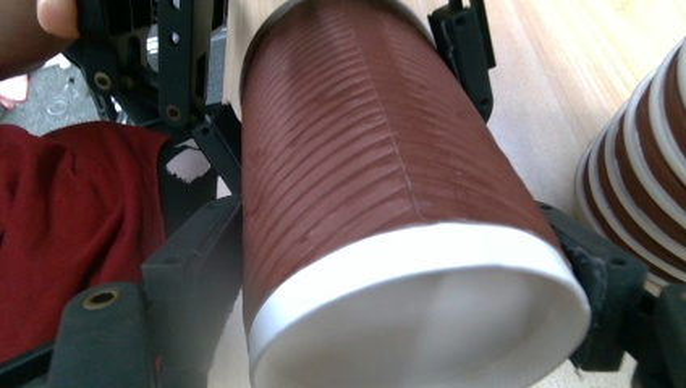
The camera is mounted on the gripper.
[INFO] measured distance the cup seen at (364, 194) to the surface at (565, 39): 20.9 centimetres
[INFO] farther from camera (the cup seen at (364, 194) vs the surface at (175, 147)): the surface at (175, 147)
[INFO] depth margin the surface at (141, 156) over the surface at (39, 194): 7.4 centimetres
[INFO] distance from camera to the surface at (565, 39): 19.7 centimetres
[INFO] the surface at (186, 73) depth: 10.5 centimetres
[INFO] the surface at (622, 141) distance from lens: 12.8 centimetres
